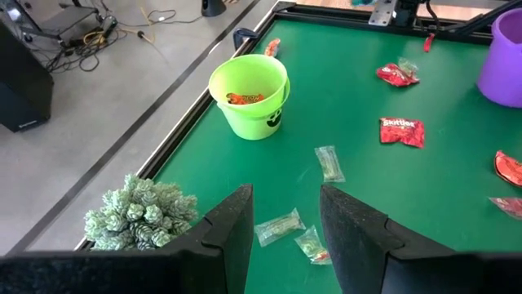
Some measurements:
For the fingers to point straight at the spiky plant, how much horizontal and vertical travel is needed? Reply in plain English.
=> 153 millimetres left and 129 millimetres down should do it.
How far forward must the end effector still travel before its fingertips draw even with the spiky plant? Reply in plain English.
=> Roughly 182 millimetres.
